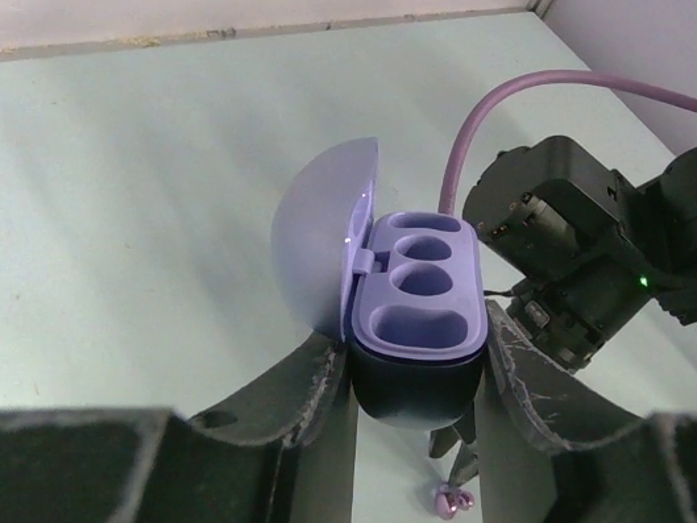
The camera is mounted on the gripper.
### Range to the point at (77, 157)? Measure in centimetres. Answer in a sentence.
From the viewpoint of this photo, the point at (77, 157) is 48.2 cm away.

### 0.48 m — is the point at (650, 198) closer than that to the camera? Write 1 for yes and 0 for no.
1

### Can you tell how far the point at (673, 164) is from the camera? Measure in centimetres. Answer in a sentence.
The z-distance from the camera to the point at (673, 164) is 28.6 cm.

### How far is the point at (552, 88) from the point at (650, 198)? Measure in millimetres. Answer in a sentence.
Taking depth into account, the point at (552, 88) and the point at (650, 198) are 521 mm apart.

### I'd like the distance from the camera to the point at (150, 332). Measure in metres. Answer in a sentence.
The distance from the camera to the point at (150, 332) is 0.418 m.

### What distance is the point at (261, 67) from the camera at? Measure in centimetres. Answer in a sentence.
The z-distance from the camera to the point at (261, 67) is 60.7 cm.

